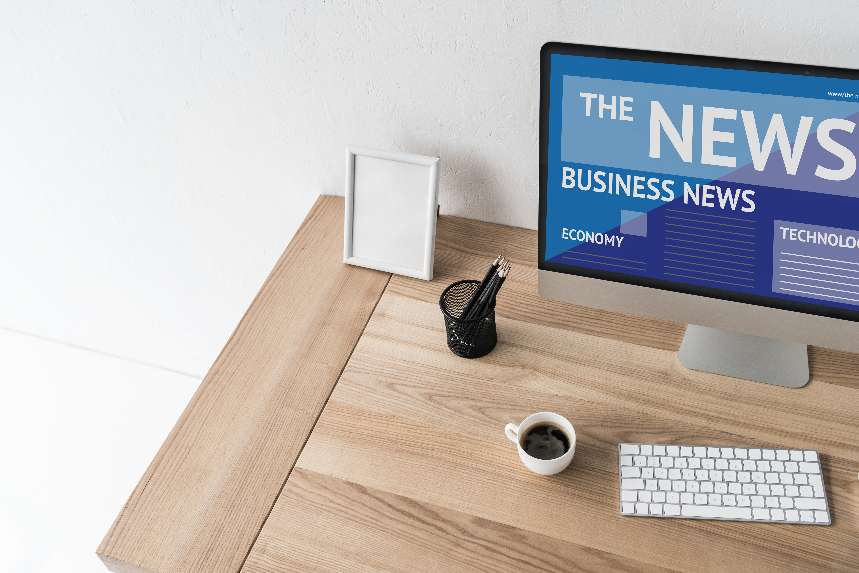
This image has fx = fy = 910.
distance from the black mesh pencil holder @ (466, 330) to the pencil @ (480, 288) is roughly 0.07 m
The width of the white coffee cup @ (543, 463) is 0.09 m.
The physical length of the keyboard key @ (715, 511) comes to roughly 0.09 m.
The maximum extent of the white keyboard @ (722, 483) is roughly 0.27 m.
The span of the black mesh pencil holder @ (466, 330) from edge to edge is 0.08 m.
